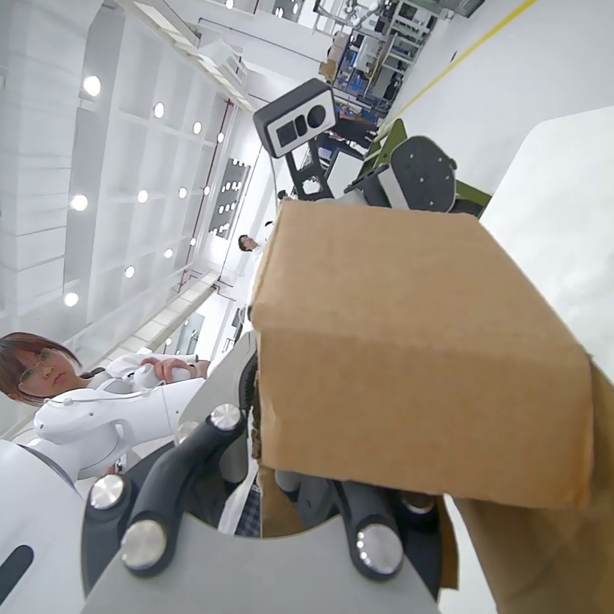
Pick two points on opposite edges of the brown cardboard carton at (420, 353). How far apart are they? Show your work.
True size: about 6.9 cm
Edges: (259, 336), (589, 371)
Size in pixels = sqrt((589 - 259)^2 + (371 - 336)^2) = 332 px
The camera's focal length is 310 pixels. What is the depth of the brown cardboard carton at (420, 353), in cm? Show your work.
Distance from the camera = focal length * true size / size in pixels = 310 * 6.9 / 332 = 6.4 cm
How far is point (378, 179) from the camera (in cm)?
23.5
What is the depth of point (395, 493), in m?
0.071
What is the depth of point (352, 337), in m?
0.067
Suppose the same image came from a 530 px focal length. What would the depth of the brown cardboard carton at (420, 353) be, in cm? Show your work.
Distance from the camera = focal length * true size / size in pixels = 530 * 6.9 / 332 = 11.0 cm
